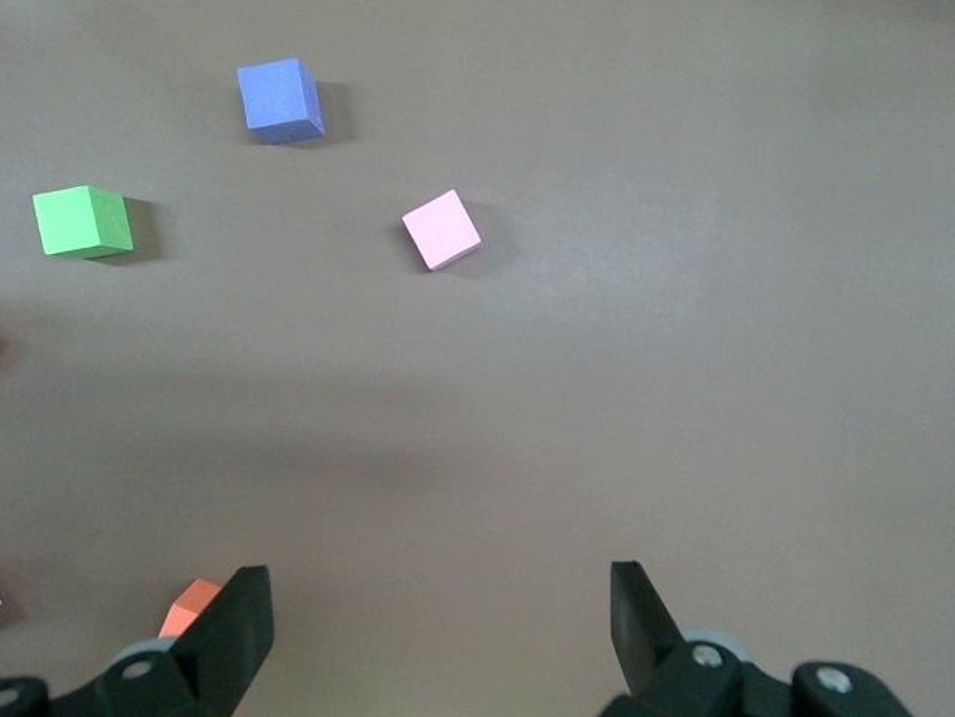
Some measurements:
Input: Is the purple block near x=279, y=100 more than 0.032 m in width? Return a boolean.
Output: True
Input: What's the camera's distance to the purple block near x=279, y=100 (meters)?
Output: 0.572
